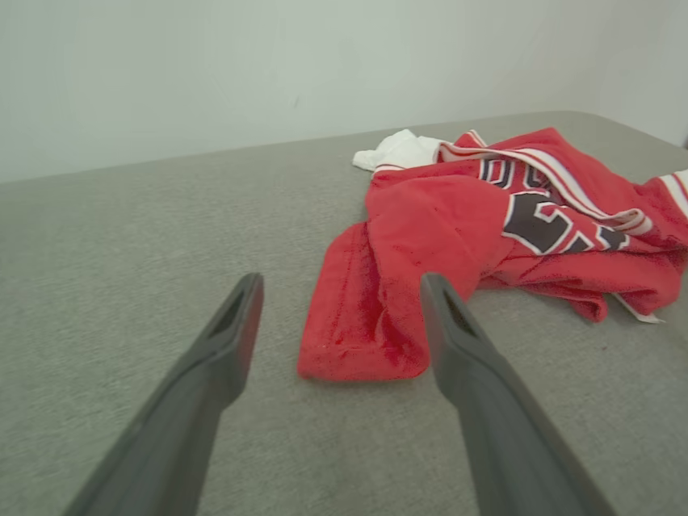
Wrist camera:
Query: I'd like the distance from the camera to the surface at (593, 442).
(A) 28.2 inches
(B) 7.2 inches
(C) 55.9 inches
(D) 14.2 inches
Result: B
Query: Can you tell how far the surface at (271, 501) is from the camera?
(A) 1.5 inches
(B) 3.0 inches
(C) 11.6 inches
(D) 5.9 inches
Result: D
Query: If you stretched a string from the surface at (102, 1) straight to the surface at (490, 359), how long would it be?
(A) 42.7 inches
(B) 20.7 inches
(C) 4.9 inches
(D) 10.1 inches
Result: B
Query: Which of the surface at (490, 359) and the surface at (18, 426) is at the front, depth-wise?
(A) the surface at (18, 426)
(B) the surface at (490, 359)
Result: B
